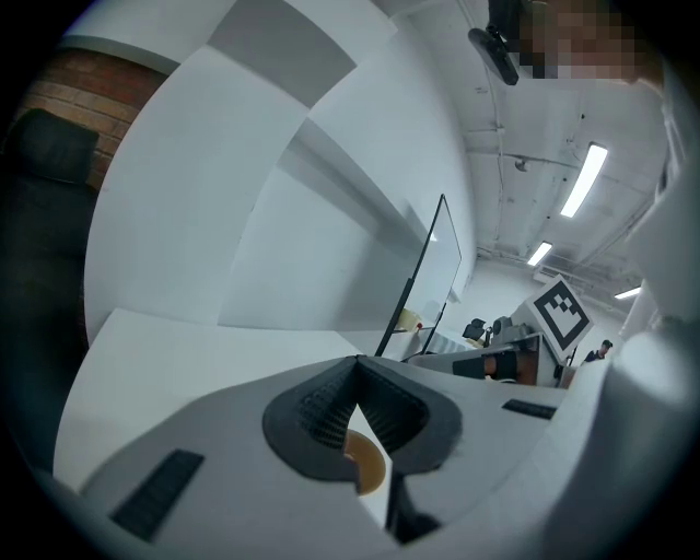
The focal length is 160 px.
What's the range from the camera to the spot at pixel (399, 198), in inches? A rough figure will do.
33 in

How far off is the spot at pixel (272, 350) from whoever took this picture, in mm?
417 mm

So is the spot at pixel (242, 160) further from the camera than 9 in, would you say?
Yes

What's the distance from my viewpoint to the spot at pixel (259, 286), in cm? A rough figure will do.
62 cm

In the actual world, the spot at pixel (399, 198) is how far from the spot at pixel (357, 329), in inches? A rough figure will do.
36 in

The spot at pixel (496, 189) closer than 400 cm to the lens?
Yes

